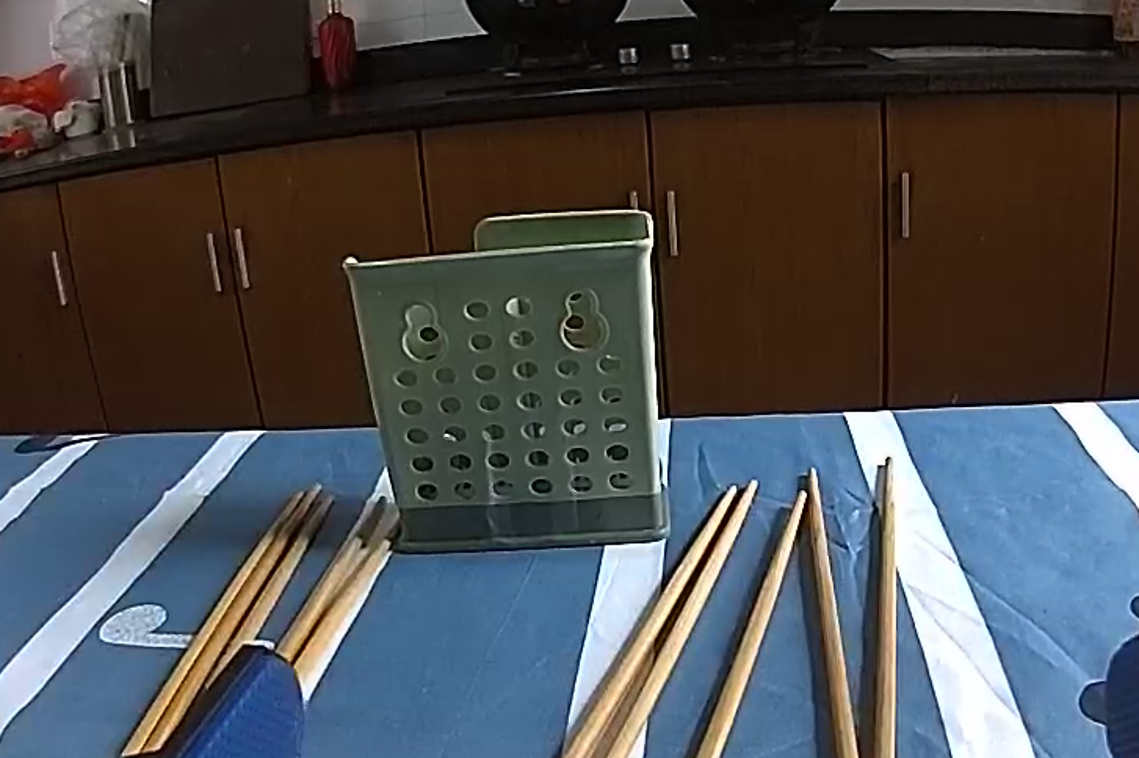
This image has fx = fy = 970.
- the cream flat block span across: cream flat block not found
- range to the green perforated utensil holder: 16.8 inches
